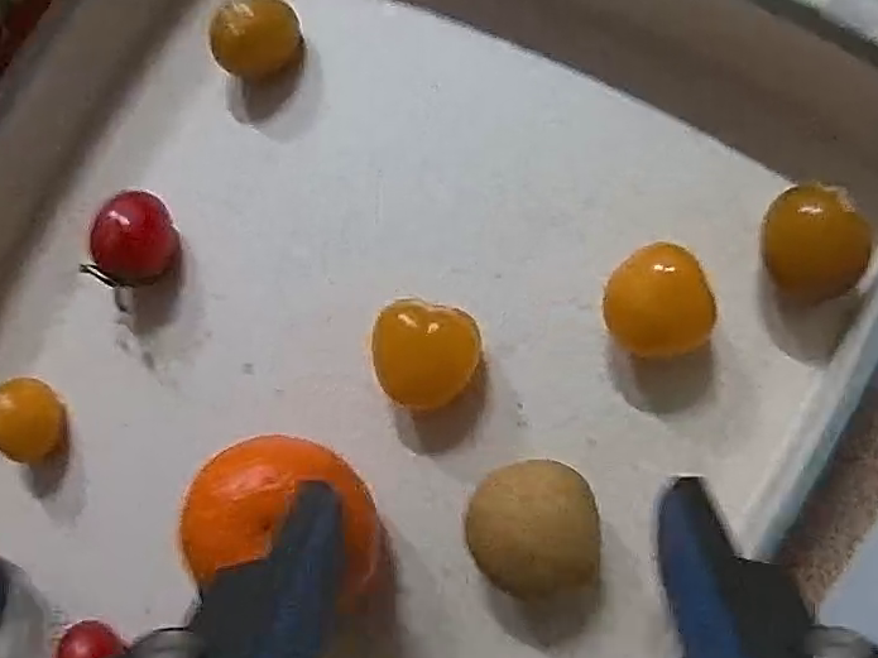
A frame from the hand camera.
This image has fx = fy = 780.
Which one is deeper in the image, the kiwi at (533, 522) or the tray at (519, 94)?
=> the tray
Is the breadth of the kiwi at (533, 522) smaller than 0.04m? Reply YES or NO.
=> YES
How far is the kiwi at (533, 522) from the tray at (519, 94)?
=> about 9.6cm
